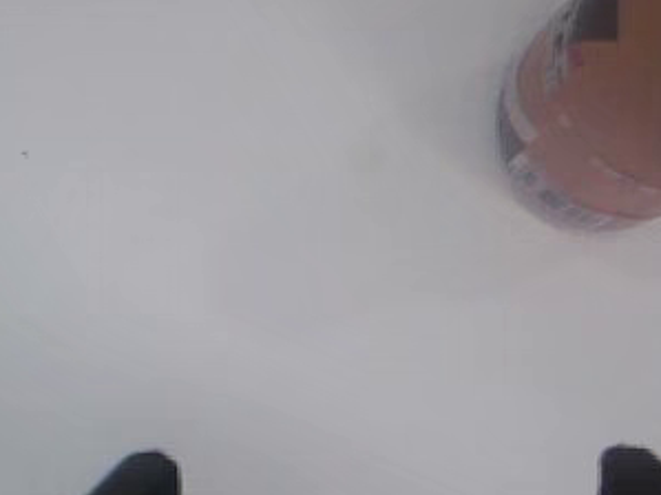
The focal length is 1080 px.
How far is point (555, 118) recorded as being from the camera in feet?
0.79

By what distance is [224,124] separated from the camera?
28.3 cm

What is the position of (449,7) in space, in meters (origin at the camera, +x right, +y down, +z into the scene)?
(0.032, -0.065, 0.294)

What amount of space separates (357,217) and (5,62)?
0.318 ft

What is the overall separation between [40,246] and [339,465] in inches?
3.63

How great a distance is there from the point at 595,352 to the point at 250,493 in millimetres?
97

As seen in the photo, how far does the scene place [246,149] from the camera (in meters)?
0.28

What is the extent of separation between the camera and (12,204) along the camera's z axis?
10.78 inches

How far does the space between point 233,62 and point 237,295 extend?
6.1 centimetres

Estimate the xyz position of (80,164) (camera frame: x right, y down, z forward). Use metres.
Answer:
(-0.063, -0.021, 0.277)

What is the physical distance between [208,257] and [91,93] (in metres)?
0.05

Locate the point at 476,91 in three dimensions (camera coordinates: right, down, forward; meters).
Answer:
(0.039, -0.042, 0.292)

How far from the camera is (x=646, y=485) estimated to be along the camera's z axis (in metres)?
0.11

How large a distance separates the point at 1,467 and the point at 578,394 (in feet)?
0.48

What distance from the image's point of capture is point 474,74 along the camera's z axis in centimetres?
29.2

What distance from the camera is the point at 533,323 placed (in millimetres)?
285

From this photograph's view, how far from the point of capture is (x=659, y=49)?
20.0 centimetres

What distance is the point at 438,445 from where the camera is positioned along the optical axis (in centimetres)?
27.8
